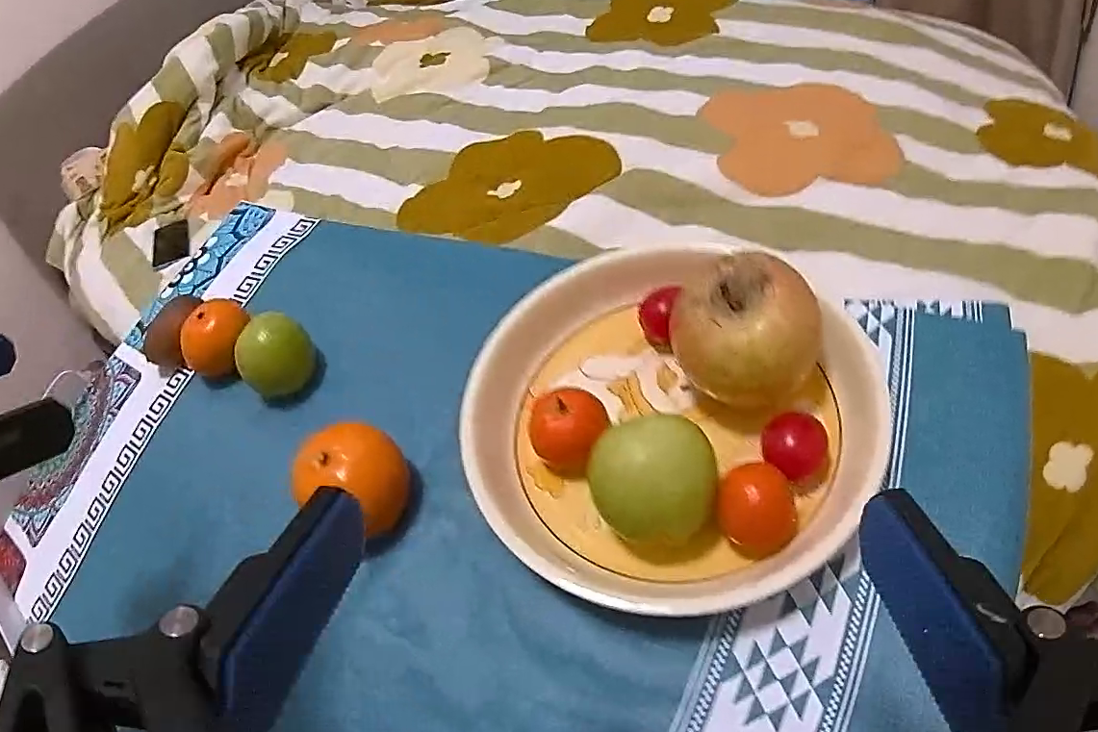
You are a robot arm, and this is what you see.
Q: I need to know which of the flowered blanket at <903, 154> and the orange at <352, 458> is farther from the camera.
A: The flowered blanket sits farther back.
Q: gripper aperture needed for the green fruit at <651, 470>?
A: Looks like 0.052 metres.
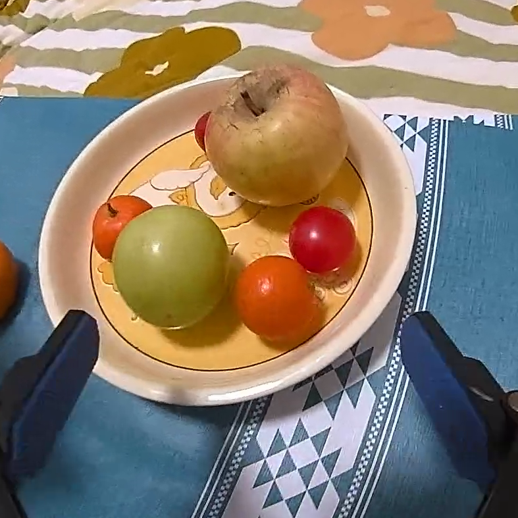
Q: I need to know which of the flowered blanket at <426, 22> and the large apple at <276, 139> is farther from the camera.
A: The flowered blanket sits farther back.
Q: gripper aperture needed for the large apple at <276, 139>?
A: Looks like 0.065 metres.
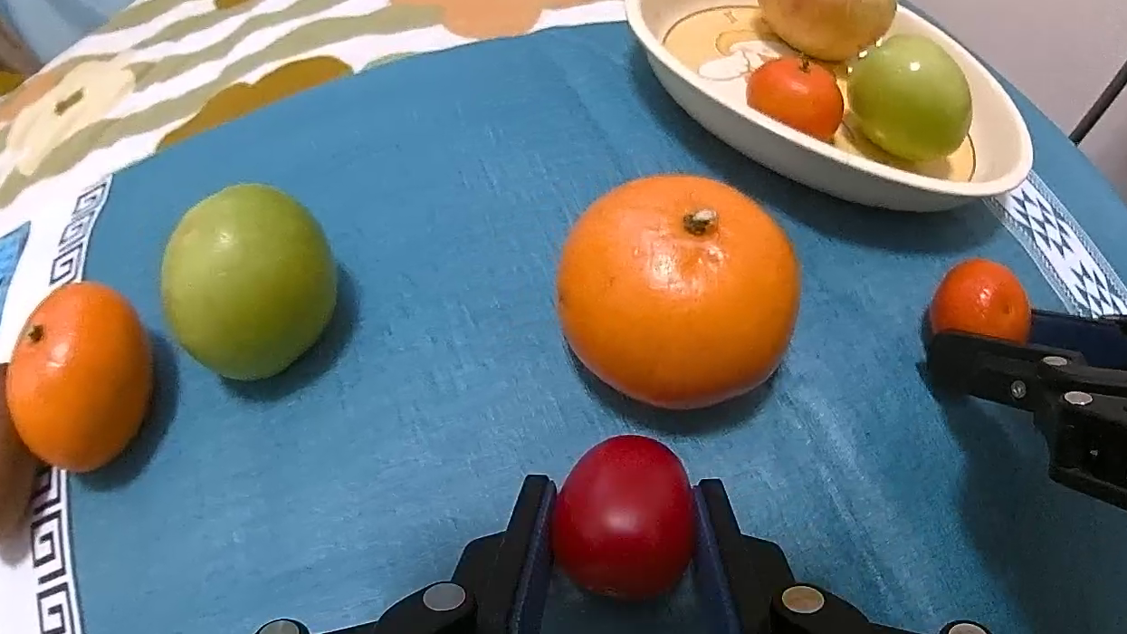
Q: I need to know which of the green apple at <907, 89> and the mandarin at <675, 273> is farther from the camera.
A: The green apple sits farther back.
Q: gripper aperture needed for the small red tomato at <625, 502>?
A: Looks like 0.027 metres.
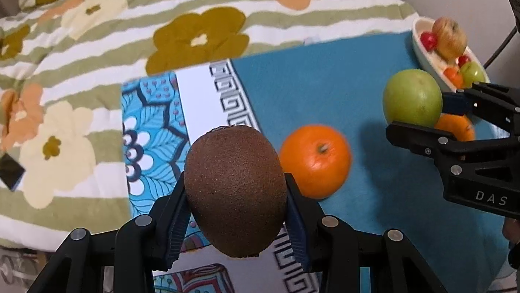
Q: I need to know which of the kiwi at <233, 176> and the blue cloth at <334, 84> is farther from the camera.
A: The blue cloth sits farther back.
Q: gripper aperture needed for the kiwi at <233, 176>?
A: Looks like 0.043 metres.
